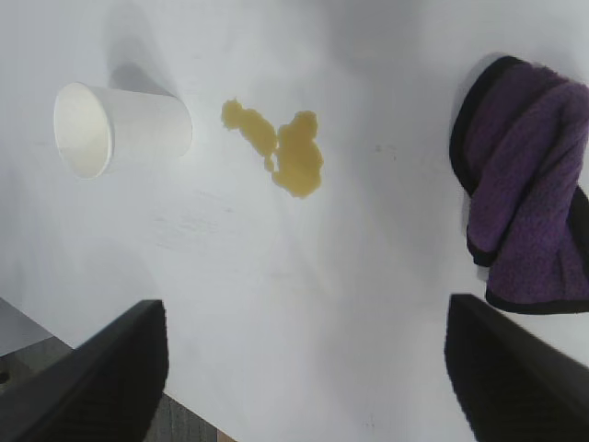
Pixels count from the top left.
Operator: The spot at pixel (238, 221) — depth? Answer in m. Return JSON.
Robot: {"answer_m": 0.362}
Operator: How far is the spot at pixel (375, 20) located from the spot at pixel (103, 203)? Answer in m. Return JSON.
Robot: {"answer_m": 0.316}
Operator: Tell me the distance from the viewpoint to the spot at pixel (506, 192). Answer in m. Return JSON.
Robot: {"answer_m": 0.213}
Operator: Which has the larger depth value, the spot at pixel (570, 243) or the spot at pixel (103, 203)? Return JSON.
Robot: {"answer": "spot at pixel (103, 203)"}
Operator: Which has the larger distance to the camera, the spot at pixel (125, 291) or the spot at pixel (375, 20)? Return JSON.
Robot: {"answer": "spot at pixel (125, 291)"}
Operator: Estimate how far from the lens the spot at pixel (109, 83) is. Answer in m. Return JSON.
Robot: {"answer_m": 0.434}
